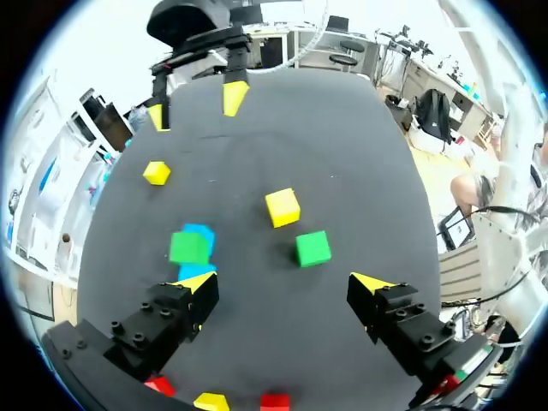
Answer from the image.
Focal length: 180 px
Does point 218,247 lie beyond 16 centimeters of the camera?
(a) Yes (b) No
a
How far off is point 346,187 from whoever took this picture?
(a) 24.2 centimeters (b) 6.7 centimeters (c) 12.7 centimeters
a
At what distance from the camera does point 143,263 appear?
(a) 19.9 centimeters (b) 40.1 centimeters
a
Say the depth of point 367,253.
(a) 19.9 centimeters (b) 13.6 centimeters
a
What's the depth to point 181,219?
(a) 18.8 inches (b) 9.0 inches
b
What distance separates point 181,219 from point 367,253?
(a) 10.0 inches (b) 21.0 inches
a
